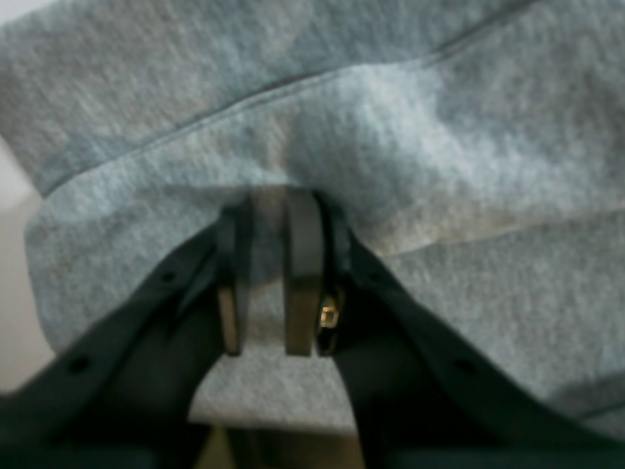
Range to the spot at (197, 145)? Don't use digits.
four inches
Between the spot at (266, 413) and the spot at (301, 85), which is further from where the shot was taken?
the spot at (266, 413)
Please report the distance between the lens and the spot at (318, 74). Don't use digits.
four inches
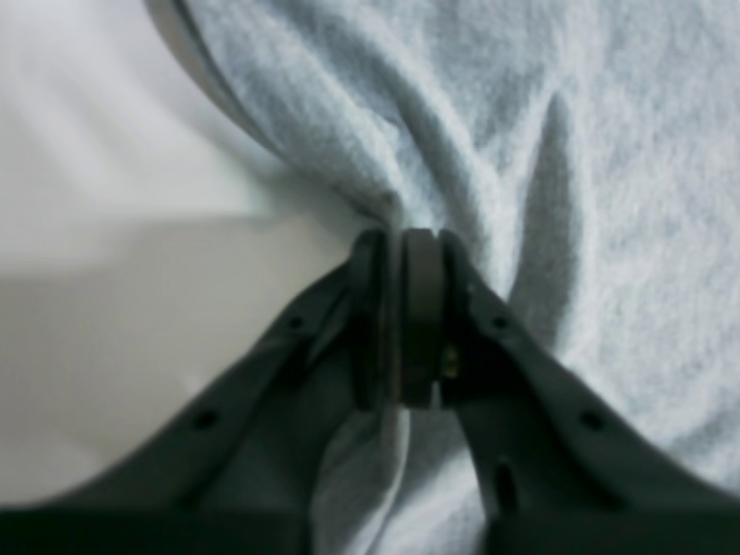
Range to the spot at (647, 76)? Don't use digits.
six inches
Between the spot at (172, 243) and the spot at (633, 140), which is further from where the shot was taken?
the spot at (633, 140)
Please report the distance between the lens and the spot at (570, 422). Don't use digits.
two inches
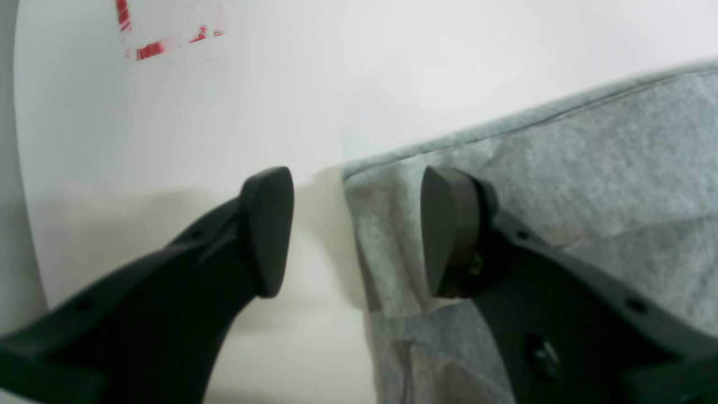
Range to the spot at (299, 169)? Don't use digits.
seven inches
Between the spot at (95, 105) and the spot at (558, 307), which is further from where the shot was taken?
the spot at (95, 105)
Please report the distance between the lens and the spot at (175, 174). Don't use digits.
eight inches
